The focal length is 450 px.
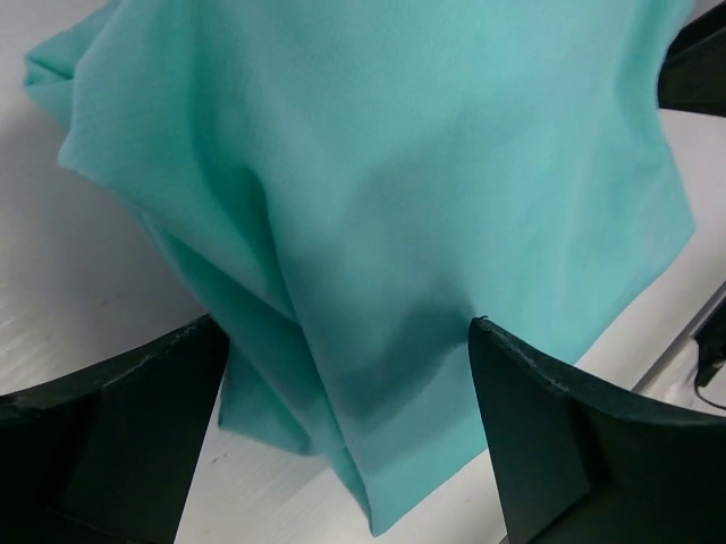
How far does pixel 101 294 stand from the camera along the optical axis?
0.421ft

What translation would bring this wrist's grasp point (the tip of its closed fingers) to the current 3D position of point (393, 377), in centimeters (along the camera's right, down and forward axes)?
(1.6, 1.8, 0.4)

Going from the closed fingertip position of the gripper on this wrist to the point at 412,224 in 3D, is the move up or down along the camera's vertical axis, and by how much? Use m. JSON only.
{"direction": "up", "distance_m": 0.032}

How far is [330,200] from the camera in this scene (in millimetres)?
120

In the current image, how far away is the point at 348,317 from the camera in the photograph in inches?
5.35

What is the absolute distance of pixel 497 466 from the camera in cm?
11.6

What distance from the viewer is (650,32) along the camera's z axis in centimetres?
17.3

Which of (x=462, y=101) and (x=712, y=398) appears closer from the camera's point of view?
(x=462, y=101)

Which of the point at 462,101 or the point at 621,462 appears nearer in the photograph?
the point at 621,462

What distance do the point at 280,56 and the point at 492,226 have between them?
91mm

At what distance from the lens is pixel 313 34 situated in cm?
10.5

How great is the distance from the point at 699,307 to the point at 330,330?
394 millimetres

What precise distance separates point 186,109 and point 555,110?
12.4 cm

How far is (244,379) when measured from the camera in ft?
0.510

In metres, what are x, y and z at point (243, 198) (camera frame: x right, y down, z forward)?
(-0.030, -0.019, 0.112)

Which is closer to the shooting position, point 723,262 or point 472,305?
point 472,305

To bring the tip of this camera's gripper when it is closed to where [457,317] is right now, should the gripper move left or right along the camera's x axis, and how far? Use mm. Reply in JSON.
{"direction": "right", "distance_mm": 40}

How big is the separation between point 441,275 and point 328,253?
0.147ft

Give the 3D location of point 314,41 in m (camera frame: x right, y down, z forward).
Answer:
(-0.012, -0.056, 0.106)

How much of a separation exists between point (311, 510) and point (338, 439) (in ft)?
0.229

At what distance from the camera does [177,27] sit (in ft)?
0.309

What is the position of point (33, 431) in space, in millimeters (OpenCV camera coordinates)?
(-48, 22, 64)

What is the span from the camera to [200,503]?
0.558 ft

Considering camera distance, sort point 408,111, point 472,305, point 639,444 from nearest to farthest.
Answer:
point 639,444 → point 408,111 → point 472,305

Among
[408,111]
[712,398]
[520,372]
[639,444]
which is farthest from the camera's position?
[712,398]

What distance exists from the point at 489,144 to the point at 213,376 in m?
0.115

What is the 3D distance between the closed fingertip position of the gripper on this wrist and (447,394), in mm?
52
